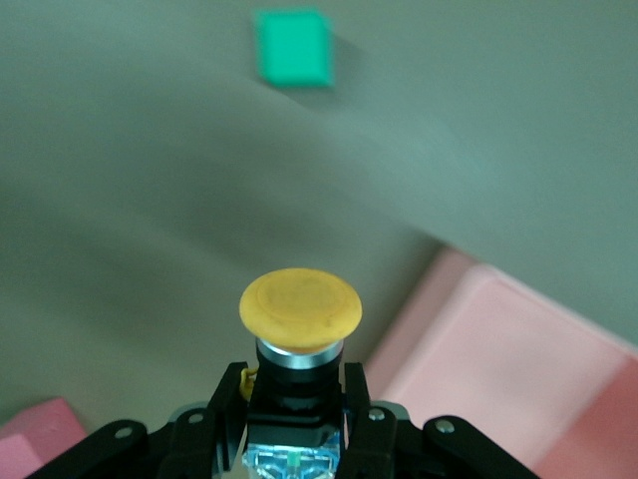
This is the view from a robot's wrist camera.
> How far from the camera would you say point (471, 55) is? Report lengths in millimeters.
328 mm
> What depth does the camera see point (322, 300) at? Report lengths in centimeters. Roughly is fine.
13 cm
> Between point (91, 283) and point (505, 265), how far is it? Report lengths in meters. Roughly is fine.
0.43 m
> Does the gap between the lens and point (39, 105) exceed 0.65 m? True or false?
False
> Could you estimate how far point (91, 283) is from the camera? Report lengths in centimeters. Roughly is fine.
41 cm
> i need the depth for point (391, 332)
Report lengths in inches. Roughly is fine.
16 in
